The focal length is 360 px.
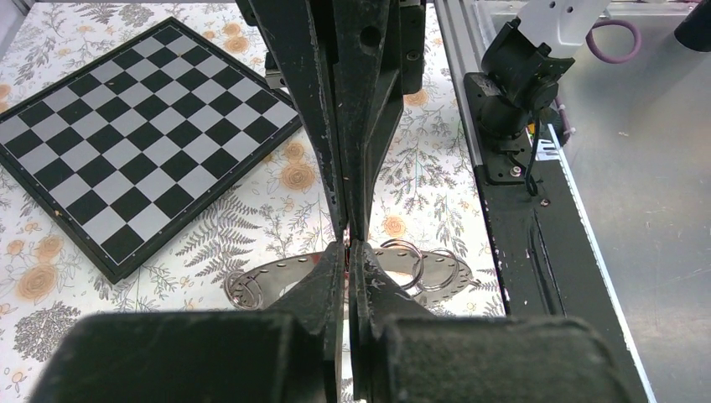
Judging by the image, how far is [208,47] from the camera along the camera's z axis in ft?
1.829

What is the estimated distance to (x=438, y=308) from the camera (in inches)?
15.75

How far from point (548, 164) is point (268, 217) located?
382 millimetres

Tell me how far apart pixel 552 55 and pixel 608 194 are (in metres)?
0.215

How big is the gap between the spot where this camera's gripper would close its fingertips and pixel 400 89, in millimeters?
80

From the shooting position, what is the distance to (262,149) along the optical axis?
46.9cm

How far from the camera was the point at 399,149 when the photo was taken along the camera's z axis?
19.69 inches

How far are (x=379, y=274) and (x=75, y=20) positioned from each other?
2.540 ft

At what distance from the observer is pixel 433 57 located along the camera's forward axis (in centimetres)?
59.0

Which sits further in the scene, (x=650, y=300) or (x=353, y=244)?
(x=650, y=300)

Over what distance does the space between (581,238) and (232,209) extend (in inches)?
17.06

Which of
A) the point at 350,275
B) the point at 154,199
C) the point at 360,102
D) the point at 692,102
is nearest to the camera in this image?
the point at 350,275

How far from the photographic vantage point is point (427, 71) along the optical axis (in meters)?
0.573

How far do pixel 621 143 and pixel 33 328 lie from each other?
0.767 meters

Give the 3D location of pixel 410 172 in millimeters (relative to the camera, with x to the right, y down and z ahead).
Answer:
(71, -44, 483)

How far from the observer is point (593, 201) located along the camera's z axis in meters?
0.468

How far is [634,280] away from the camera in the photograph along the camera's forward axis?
418 mm

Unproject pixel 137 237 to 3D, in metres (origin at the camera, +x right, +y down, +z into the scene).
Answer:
(-0.249, 0.036, 0.406)

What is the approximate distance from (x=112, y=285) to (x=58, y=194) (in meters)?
0.136

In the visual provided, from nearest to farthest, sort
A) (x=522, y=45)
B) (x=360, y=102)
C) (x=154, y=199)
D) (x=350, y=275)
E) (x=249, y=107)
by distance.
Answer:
(x=350, y=275) → (x=360, y=102) → (x=522, y=45) → (x=154, y=199) → (x=249, y=107)

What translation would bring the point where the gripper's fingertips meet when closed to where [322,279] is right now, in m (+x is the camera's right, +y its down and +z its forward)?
(-0.007, 0.002, -0.050)

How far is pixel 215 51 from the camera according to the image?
55.3 centimetres

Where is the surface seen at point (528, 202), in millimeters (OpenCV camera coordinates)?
(222, -3, 464)

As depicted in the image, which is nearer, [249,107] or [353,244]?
[353,244]

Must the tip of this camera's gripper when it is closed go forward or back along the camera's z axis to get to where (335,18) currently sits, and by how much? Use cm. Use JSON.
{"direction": "back", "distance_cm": 3.4}

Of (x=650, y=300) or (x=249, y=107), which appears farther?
(x=249, y=107)

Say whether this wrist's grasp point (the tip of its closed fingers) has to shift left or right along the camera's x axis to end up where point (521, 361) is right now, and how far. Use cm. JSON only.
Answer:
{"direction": "right", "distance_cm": 1.6}
